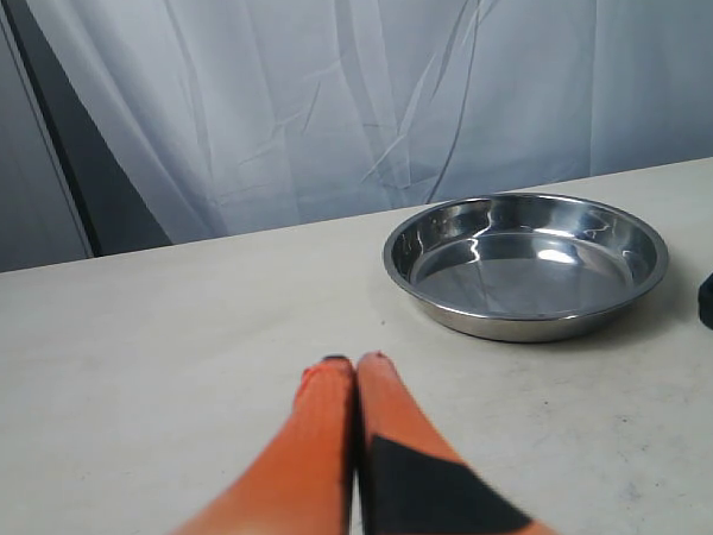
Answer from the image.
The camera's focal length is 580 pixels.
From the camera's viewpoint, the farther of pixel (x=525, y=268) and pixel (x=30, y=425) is pixel (x=525, y=268).
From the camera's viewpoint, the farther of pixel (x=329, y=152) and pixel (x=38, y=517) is pixel (x=329, y=152).
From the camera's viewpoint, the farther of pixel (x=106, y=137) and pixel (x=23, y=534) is pixel (x=106, y=137).
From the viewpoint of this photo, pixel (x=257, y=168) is 77.9cm away.
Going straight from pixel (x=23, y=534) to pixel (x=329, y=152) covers 54.7cm.
